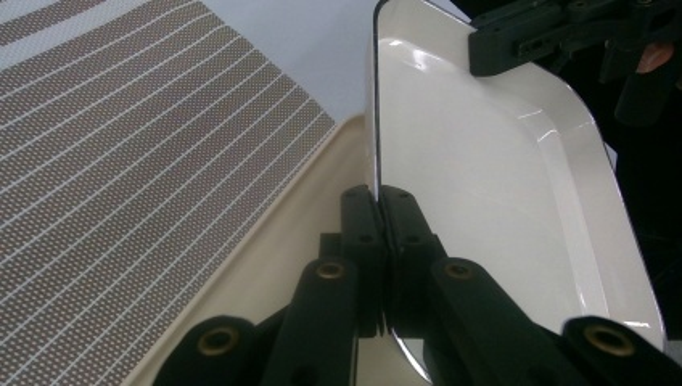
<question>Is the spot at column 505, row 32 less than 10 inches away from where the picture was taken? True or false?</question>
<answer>True</answer>
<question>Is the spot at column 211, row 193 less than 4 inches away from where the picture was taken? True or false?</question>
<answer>False</answer>
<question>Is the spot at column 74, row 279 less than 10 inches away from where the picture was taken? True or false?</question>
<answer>True</answer>
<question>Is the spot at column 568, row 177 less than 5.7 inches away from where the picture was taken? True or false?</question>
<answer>False</answer>
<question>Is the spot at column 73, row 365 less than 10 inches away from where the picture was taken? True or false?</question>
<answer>True</answer>
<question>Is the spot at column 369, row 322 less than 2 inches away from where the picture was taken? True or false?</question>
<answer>False</answer>
